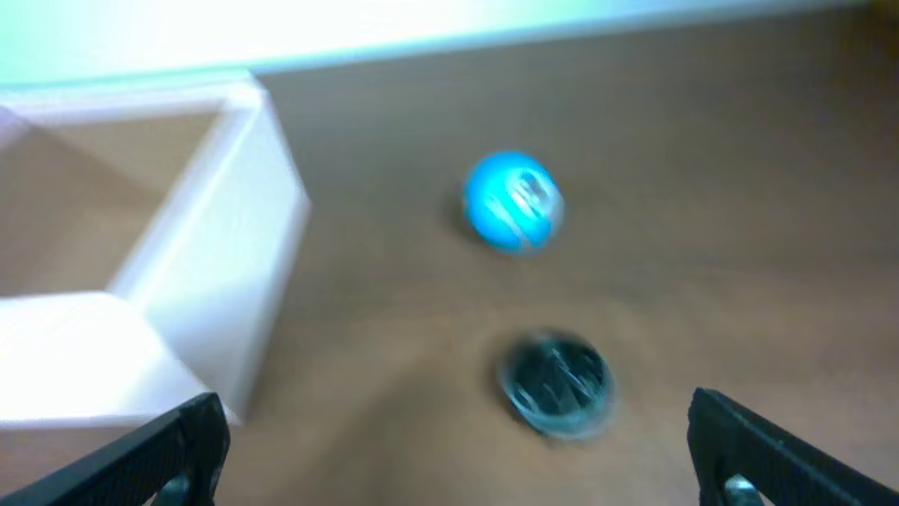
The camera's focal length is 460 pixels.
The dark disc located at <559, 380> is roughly 2 inches across.
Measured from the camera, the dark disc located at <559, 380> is 9 inches away.
